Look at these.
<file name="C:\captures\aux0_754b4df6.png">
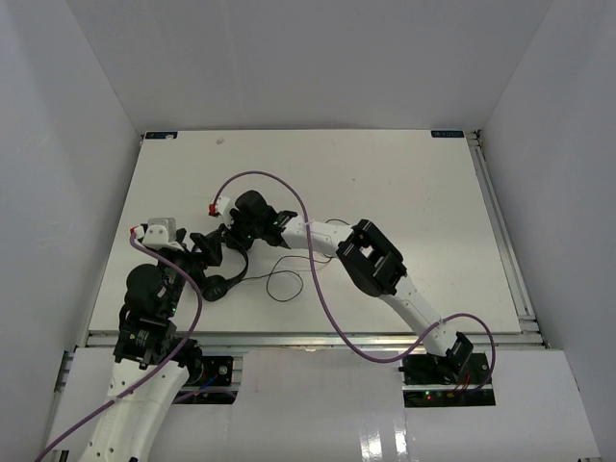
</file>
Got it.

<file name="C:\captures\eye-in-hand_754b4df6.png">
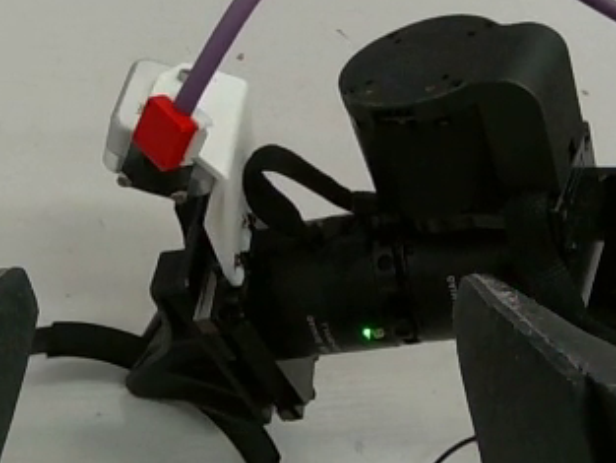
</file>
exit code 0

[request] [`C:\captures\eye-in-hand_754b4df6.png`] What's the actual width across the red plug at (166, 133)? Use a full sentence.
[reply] Edge to edge, the red plug at (166, 133) spans 2.0 centimeters.
